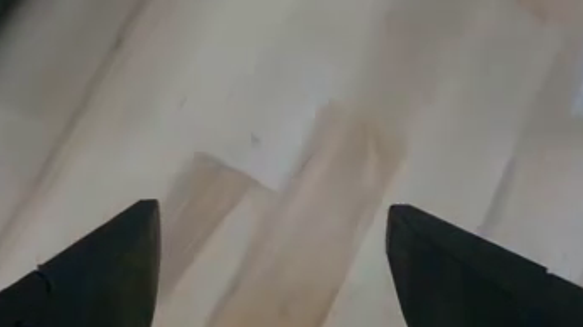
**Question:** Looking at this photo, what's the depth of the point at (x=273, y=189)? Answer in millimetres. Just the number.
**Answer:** 250

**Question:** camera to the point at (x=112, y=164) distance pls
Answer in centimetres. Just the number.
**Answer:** 24.3

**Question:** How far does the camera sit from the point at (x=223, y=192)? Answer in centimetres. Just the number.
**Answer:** 24.7

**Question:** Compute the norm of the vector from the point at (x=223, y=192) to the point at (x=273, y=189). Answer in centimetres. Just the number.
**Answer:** 2.3

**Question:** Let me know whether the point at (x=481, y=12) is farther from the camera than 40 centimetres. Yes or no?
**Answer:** no

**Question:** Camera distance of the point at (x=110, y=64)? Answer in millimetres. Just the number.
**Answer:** 251

